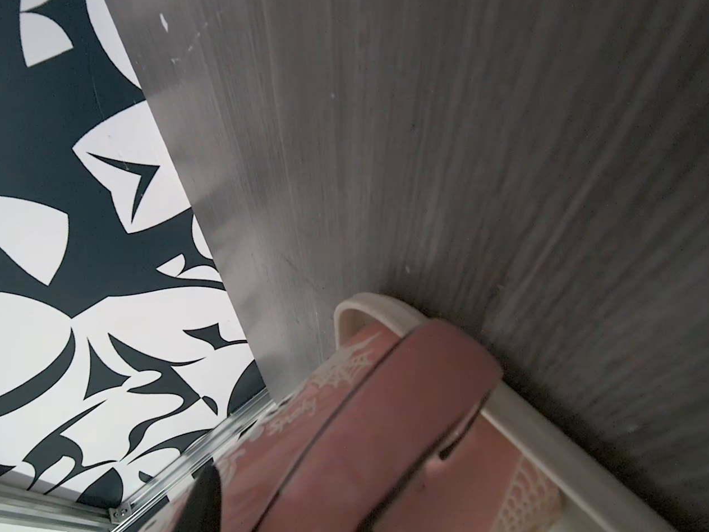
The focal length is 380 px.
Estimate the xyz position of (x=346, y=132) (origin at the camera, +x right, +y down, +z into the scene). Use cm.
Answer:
(-0.4, -3.7, 11.5)

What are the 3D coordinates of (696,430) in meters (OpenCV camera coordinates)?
(0.064, 0.030, 0.084)

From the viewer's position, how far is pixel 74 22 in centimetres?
25.5

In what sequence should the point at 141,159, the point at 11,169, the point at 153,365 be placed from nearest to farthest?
the point at 11,169, the point at 141,159, the point at 153,365

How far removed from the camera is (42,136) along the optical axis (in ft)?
0.905

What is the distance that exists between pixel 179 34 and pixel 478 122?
0.158 m

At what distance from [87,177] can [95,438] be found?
42.3 cm

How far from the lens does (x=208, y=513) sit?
68 millimetres

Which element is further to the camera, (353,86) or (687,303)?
(353,86)

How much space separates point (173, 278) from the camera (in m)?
0.459

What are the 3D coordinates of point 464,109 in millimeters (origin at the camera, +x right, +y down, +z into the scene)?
(21, -30, 83)

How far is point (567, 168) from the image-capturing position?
0.244ft

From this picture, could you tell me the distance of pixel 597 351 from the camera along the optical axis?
0.091 m

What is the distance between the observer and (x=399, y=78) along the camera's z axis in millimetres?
90

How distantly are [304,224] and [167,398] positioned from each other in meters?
0.570

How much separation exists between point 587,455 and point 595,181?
6.7 cm

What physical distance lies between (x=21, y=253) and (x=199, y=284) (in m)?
0.215

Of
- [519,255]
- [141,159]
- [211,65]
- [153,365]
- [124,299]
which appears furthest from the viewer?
[153,365]

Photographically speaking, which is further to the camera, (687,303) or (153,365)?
(153,365)

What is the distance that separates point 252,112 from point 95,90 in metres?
0.232

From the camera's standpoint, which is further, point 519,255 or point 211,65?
point 211,65

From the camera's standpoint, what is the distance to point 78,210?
328 mm

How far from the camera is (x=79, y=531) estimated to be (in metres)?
0.574
